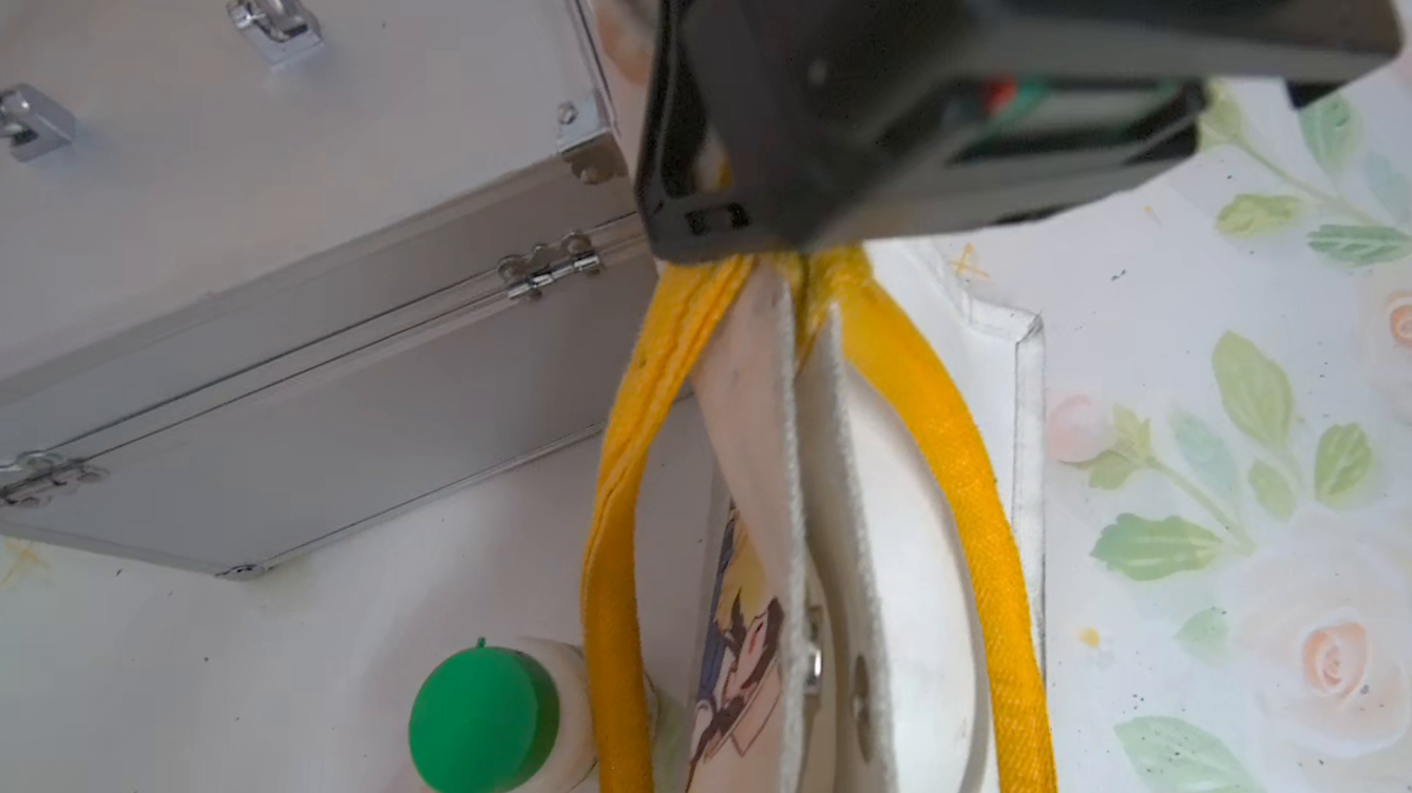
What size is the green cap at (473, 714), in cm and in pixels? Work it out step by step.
True size ≈ 4.1 cm
Opposite edges: (432, 673), (533, 773)
Apparent size = √((533 - 432)² + (773 - 673)²) = 142 px
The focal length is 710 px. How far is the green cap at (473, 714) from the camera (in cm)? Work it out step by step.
Distance from the camera = focal length × true size / apparent size = 710 × 4.1 / 142 = 20.5 cm
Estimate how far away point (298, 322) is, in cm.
21.7
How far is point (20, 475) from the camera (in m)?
0.224
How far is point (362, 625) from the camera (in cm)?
32.9
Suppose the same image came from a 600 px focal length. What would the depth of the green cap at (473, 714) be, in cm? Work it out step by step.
Distance from the camera = focal length × true size / apparent size = 600 × 4.1 / 142 = 17.3 cm
